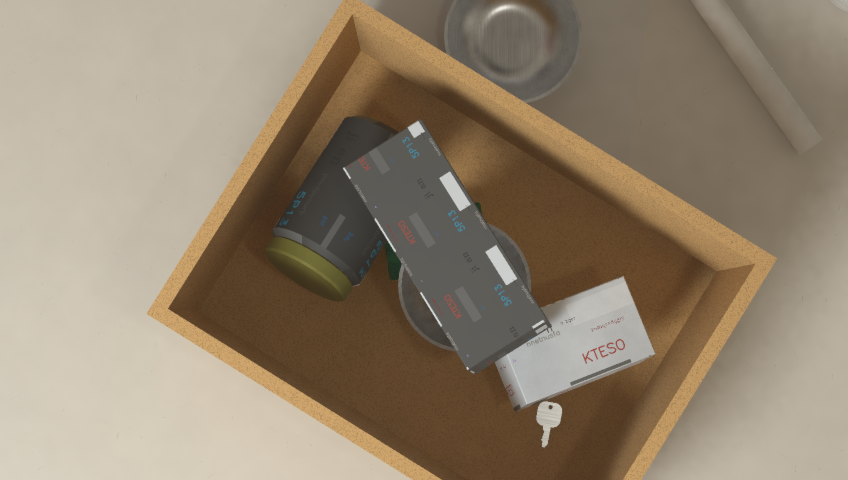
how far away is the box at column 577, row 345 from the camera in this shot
Around 1.71 meters
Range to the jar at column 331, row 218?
Around 1.73 meters
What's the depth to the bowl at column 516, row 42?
Around 1.85 meters
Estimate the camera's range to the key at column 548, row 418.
Around 1.84 meters
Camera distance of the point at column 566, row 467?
Around 1.84 meters
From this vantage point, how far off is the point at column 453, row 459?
Around 1.84 meters
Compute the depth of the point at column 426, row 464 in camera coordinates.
Around 1.69 meters
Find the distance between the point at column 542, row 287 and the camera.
Around 1.85 meters
